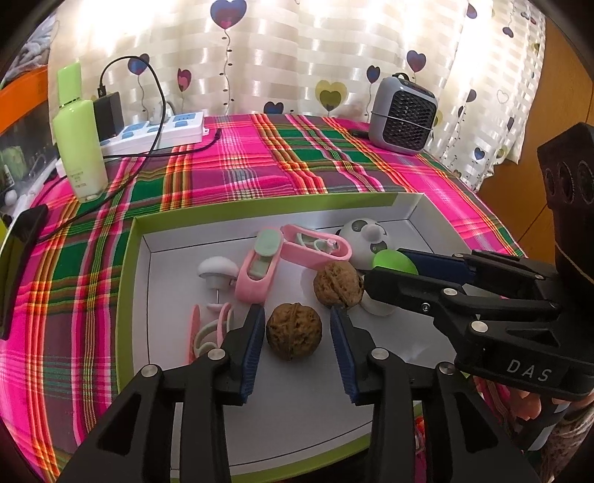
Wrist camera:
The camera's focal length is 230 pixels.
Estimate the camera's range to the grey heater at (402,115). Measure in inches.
11.4 inches.
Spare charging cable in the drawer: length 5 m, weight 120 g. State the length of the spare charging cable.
5 m
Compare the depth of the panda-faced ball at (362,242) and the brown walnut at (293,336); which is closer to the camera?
The brown walnut.
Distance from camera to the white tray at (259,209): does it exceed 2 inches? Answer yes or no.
Yes.
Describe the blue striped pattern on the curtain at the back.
The curtain isn't blue striped; it is pale cream with heart-shaped balloons printed on it.
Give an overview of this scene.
A shallow white box with a green rim sits on a bright plaid tablecloth, holding walnuts, pink clip-like items and a few other small objects. Black gripper arms reach in from the bottom and the right. Behind the box are a green bottle, a power strip, a small grey appliance and a patterned curtain.
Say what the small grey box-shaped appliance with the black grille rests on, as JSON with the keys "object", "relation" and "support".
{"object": "grey appliance", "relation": "on", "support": "plaid tablecloth"}
